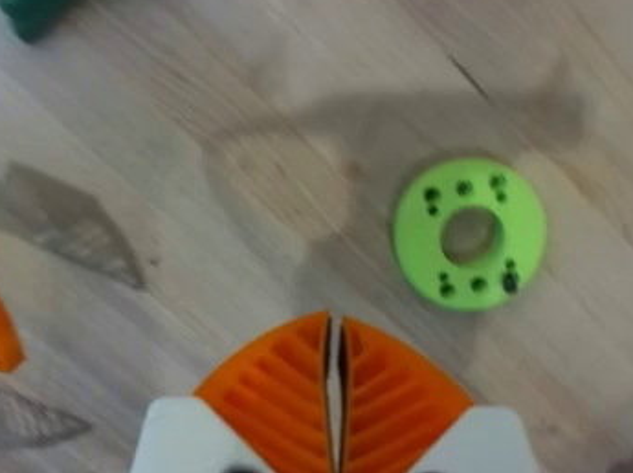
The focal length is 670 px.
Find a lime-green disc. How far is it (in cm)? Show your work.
Position in the image: (468, 285)
Opposite edges: (469, 158), (469, 310)
Apparent size = 310 - 158 = 152 px
Real size: about 9.0 cm
Distance = focal length * real size / apparent size = 670 * 9.0 / 152 = 39.7 cm
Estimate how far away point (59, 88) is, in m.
0.396
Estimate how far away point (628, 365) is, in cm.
43.8
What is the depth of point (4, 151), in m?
0.406
